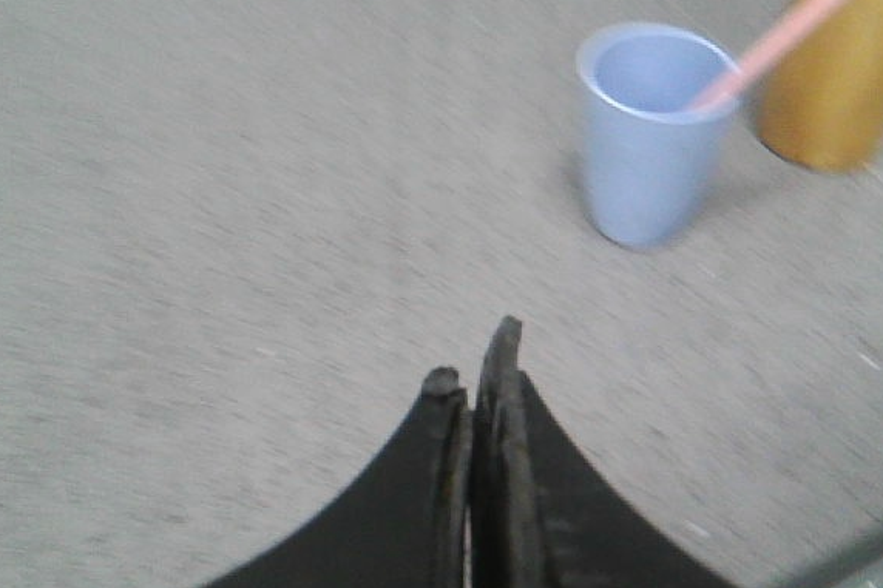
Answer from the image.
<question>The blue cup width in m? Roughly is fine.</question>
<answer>0.07 meters</answer>
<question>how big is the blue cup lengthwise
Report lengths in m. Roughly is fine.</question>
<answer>0.12 meters</answer>
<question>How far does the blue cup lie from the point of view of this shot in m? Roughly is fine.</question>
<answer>0.38 meters</answer>
